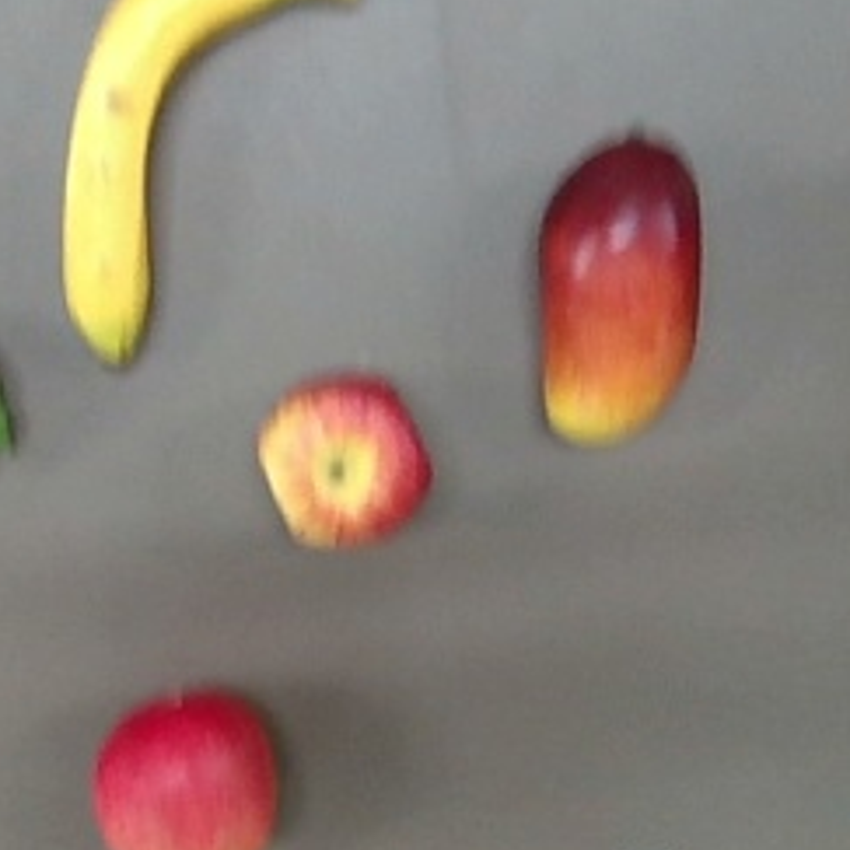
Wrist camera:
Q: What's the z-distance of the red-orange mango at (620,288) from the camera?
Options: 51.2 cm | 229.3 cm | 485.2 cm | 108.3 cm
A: 51.2 cm
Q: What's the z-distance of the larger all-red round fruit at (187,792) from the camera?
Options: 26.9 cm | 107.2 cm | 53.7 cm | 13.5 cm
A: 53.7 cm
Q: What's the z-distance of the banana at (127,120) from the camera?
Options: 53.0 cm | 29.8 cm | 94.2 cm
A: 53.0 cm
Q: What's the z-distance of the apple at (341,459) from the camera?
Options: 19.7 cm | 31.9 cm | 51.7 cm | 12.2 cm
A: 51.7 cm
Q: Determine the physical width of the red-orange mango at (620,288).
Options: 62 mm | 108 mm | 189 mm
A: 62 mm
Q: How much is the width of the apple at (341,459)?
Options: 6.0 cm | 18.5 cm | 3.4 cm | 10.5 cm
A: 6.0 cm
